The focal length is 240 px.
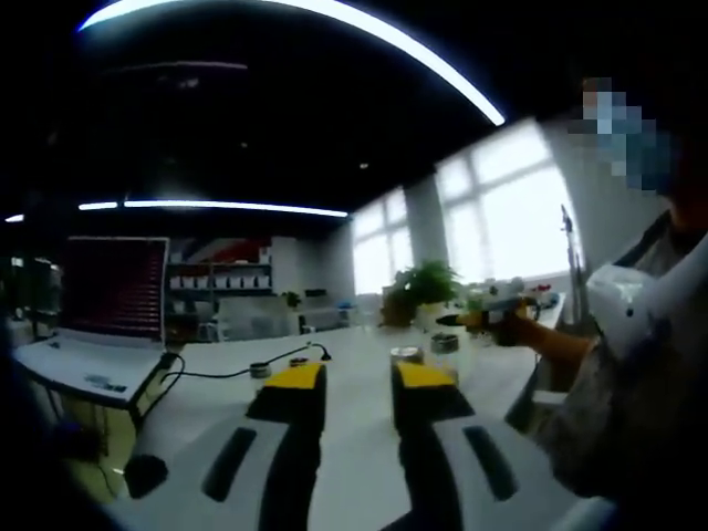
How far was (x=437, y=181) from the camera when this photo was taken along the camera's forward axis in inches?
121.07

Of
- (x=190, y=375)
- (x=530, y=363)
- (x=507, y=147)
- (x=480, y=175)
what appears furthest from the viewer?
(x=480, y=175)

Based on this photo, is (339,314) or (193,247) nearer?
(339,314)

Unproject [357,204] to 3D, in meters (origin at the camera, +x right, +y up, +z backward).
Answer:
(-0.045, 1.229, -4.798)

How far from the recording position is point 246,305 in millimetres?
1544

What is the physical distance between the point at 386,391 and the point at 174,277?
17.614 ft

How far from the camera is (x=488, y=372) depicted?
1.418 feet

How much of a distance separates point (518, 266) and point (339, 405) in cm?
247.3

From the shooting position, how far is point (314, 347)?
915mm

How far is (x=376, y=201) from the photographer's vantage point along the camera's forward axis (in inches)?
169.96

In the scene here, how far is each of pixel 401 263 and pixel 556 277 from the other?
2456 millimetres

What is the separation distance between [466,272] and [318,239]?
4326mm

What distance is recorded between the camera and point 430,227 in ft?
10.52

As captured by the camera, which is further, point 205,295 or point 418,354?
point 205,295

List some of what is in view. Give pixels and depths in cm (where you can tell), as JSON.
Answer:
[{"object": "black cable", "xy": [221, 376]}, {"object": "open laptop", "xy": [114, 290]}, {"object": "small jar", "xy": [261, 371], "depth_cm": 38.0}]

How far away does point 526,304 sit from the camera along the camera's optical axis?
27.88 inches

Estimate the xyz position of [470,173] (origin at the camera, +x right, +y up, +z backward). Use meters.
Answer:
(1.431, 1.149, -2.580)

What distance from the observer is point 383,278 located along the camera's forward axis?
4153 millimetres
